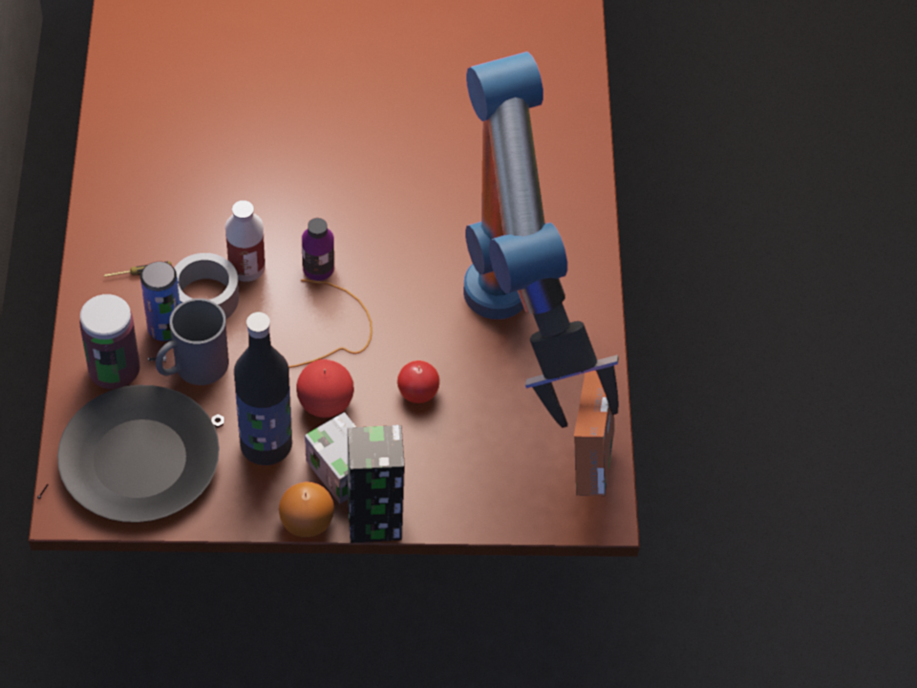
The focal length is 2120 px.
> Which has the larger distance to the camera, the point at (817,396) or the can at (159,297)?
The point at (817,396).
> Tell me the distance from the viewpoint to the box at (375,483). (in meters) Roughly is fine.
About 2.8 m.
> Is it the point at (695,505) or the mug at (197,342) that's farther from the camera?
The point at (695,505).
> Can you tell how far the point at (394,437) is from the camera, in meters? Roughly is fine.
About 2.8 m.
> Does the point at (137,17) appear closer to the camera than the point at (351,534) in this picture? Yes or no?
No.
> Find the distance between the point at (84,35) and the camera. (in meters) Roughly is fine.
About 4.7 m.
